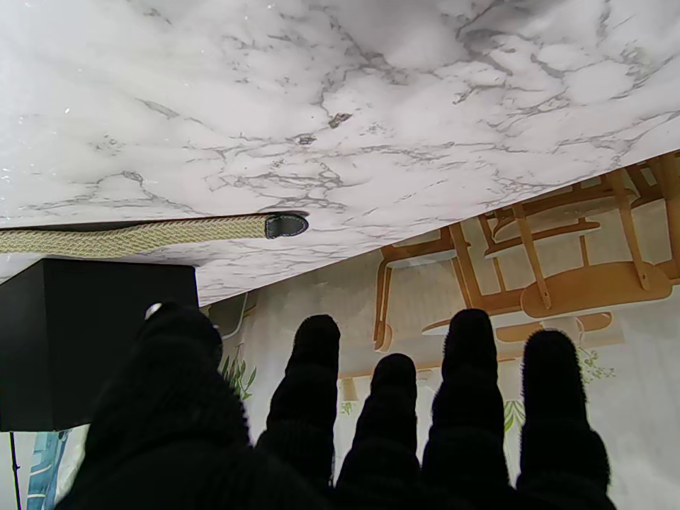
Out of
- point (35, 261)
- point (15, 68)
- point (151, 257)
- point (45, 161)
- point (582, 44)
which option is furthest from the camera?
point (151, 257)

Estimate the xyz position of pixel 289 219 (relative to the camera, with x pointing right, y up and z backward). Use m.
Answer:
(-0.041, 0.029, -0.326)

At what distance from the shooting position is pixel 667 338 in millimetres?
436

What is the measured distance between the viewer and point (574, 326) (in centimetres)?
49.2

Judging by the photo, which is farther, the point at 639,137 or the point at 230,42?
the point at 639,137

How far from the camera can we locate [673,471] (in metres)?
0.41

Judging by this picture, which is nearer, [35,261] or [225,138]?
[225,138]

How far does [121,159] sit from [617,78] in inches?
10.33

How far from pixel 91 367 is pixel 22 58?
305mm

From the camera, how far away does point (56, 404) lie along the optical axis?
1.110ft

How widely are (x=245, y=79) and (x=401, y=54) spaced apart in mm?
64

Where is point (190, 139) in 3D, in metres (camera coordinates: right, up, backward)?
(-0.073, 0.057, -0.201)

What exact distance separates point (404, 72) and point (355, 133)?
51 mm

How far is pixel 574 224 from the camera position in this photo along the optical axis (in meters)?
0.51

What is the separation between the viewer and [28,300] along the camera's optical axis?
0.37 metres

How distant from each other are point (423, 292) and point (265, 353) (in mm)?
357

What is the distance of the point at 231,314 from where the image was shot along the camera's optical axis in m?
0.88

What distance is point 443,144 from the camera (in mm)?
246

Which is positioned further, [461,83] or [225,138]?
[225,138]

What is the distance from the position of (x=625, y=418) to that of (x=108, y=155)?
0.58 meters

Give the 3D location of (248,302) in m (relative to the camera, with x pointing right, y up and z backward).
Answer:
(-0.195, -0.104, -0.850)

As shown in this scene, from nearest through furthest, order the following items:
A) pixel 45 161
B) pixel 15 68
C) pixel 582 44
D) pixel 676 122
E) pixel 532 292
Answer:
pixel 15 68 < pixel 582 44 < pixel 45 161 < pixel 676 122 < pixel 532 292

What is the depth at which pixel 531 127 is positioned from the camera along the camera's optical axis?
237mm
